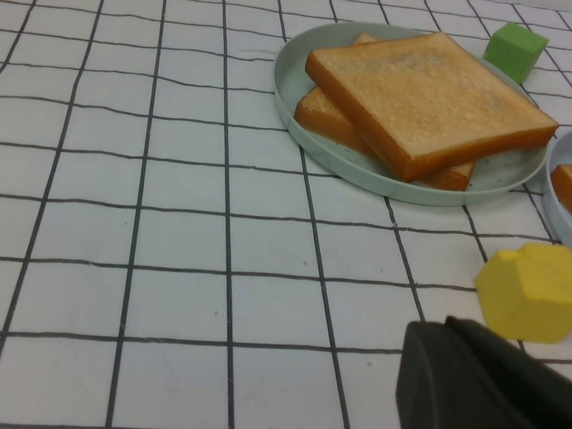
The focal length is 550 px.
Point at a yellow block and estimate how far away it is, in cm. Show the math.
Position in the image: (534, 291)
Edge pixels: (519, 248), (551, 344)
Apparent size = √((551 - 519)² + (344 - 248)²) = 101 px
Real size ≈ 4.8 cm
Distance from the camera = focal length · real size / apparent size = 550 · 4.8 / 101 = 26.1 cm
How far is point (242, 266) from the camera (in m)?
0.27
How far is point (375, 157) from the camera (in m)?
0.34
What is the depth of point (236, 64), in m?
0.40
